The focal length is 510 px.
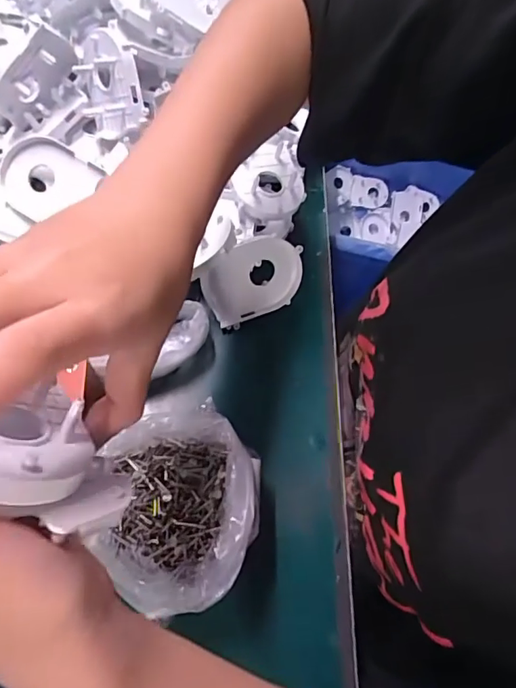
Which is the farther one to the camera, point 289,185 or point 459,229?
point 289,185

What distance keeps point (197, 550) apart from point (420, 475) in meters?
0.134

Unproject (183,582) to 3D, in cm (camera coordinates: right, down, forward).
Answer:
(-4.1, 13.3, 28.2)

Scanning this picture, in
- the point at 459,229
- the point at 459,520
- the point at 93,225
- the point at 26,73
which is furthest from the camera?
the point at 26,73

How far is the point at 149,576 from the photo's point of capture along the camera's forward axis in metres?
0.284

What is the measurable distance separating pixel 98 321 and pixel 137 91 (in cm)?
31.0

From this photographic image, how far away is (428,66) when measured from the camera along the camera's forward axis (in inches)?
10.41

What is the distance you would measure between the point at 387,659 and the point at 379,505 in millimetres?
135

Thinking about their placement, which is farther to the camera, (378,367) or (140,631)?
(378,367)

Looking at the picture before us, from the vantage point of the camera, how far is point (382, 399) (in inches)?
11.26

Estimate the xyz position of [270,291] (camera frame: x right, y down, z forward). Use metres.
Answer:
(0.011, -0.045, 0.433)

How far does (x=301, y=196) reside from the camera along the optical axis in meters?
0.447

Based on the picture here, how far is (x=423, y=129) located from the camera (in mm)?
280

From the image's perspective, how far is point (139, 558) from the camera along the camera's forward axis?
0.944 ft

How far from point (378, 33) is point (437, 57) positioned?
36 mm

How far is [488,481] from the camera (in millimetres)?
236

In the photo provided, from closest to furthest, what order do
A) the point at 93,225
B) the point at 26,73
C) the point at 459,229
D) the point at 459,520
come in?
1. the point at 93,225
2. the point at 459,520
3. the point at 459,229
4. the point at 26,73

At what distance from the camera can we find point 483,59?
24.3 centimetres

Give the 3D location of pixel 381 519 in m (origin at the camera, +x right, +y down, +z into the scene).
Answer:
(0.067, 0.095, 0.273)

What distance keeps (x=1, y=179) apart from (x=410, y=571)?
416 millimetres

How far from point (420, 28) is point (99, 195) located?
0.610ft

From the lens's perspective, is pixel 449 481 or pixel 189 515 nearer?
pixel 449 481

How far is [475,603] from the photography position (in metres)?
0.225
